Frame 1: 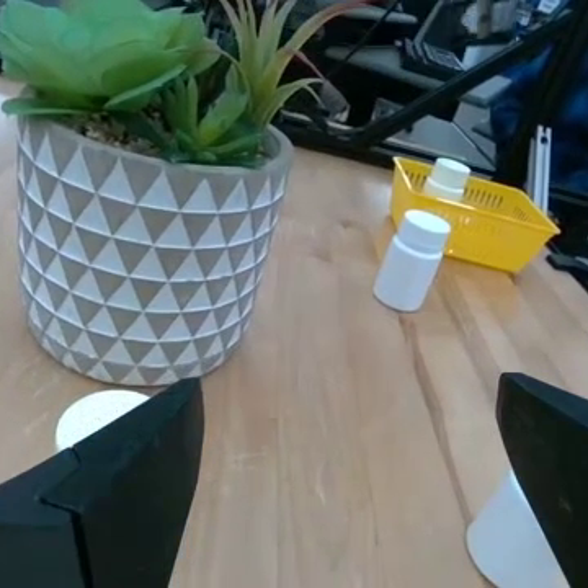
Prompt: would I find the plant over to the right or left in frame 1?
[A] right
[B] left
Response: [B] left

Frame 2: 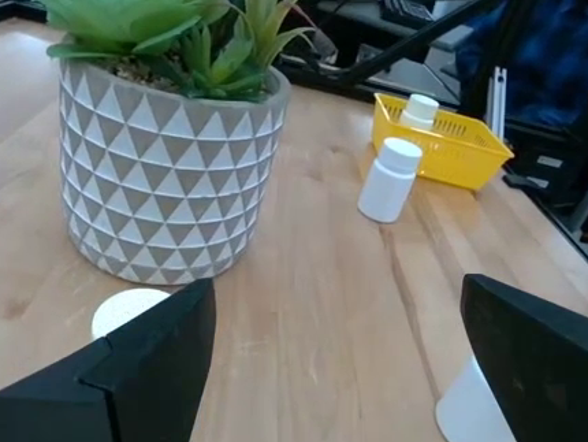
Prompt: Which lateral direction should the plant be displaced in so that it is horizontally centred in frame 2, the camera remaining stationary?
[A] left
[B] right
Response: [B] right

